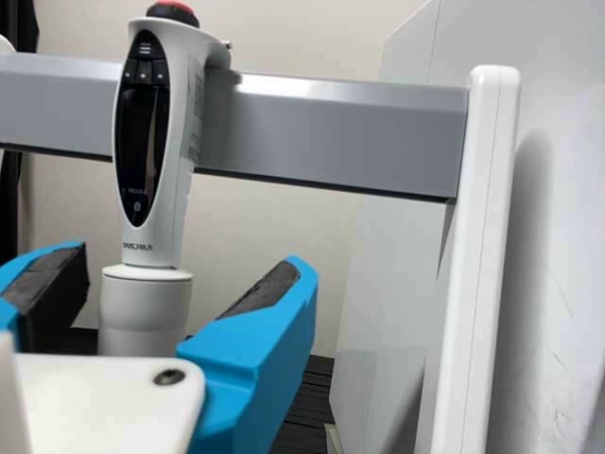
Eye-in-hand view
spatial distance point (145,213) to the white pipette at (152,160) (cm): 2.3
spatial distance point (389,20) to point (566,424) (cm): 80.0
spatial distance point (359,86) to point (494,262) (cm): 9.8
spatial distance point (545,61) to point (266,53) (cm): 72.9
